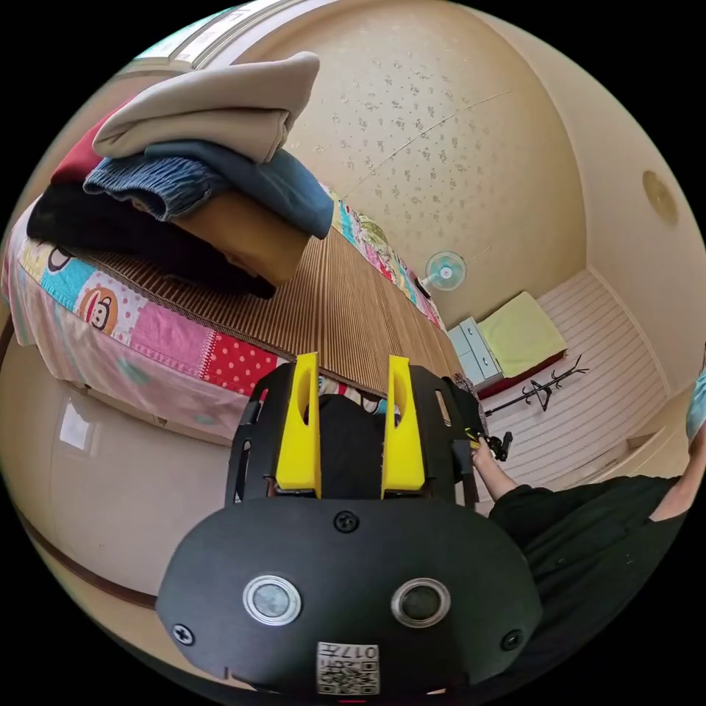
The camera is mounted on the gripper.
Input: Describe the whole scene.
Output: A gripper with two yellow fingers is in a bedroom, beside a bed with a brown slatted mat and a colourful patchwork cover. A stack of folded clothes sits on the left, and a small fan and a light-coloured drawer unit are farther back. A person in dark clothing is partly visible on the right.
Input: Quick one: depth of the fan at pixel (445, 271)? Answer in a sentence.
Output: The scene depth at the fan at pixel (445, 271) is 1.631m.
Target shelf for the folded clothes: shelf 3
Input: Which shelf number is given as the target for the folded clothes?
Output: The folded clothes should go on shelf 3.
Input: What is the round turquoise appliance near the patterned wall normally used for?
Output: Blowing air to cool people
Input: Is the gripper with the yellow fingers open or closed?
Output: Open
